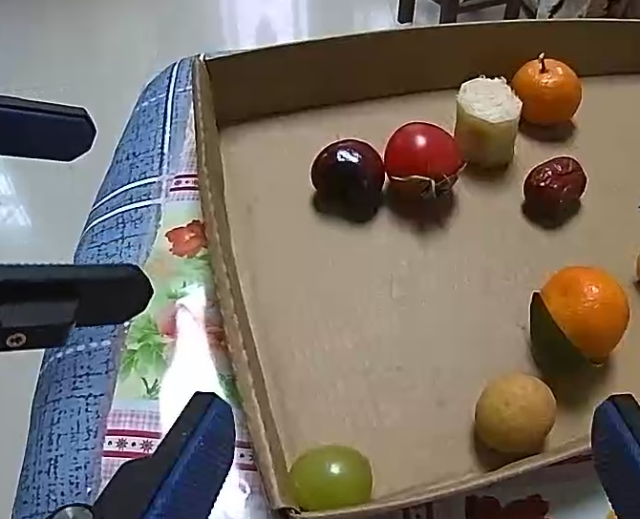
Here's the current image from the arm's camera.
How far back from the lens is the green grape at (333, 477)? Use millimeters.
163 millimeters
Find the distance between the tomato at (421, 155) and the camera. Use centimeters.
22.7 centimeters
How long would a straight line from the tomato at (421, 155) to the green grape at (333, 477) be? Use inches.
5.0 inches
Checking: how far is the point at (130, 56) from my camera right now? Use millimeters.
1810 millimeters
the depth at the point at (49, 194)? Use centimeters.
140.7 centimeters
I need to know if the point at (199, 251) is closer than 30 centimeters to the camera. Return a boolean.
True
